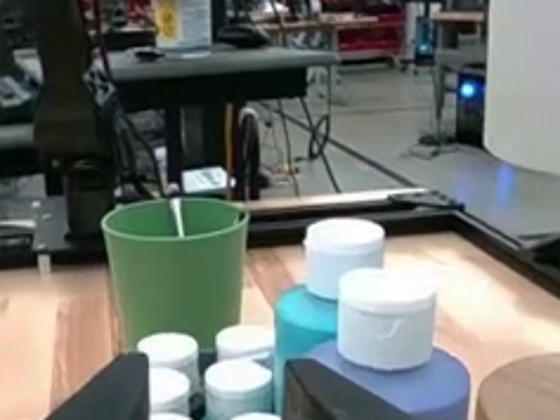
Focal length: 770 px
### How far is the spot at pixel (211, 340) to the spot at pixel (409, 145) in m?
around 4.209 meters

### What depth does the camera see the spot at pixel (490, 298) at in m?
around 0.667 meters

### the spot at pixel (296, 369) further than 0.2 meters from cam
no

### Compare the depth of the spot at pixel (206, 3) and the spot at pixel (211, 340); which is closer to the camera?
the spot at pixel (211, 340)

